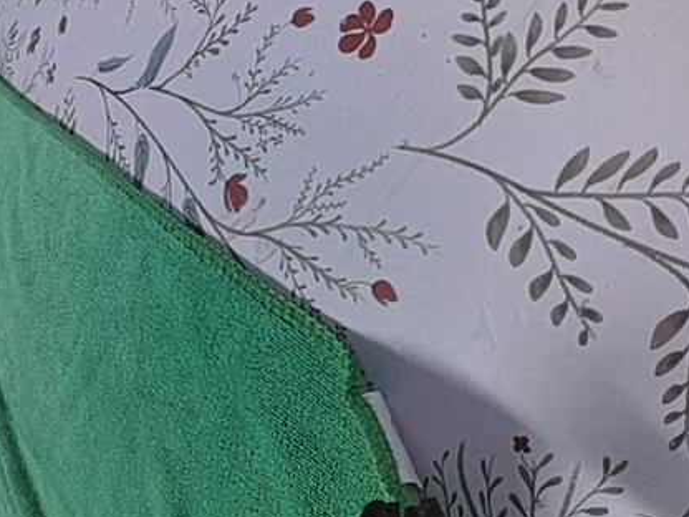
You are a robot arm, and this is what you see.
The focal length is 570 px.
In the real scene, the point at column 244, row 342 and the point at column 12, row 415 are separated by 19.0 cm, point to point.
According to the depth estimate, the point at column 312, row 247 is 14.7 cm from the camera.
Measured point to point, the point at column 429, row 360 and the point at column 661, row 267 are 5.5 cm apart.
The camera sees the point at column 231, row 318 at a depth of 16.1 cm.
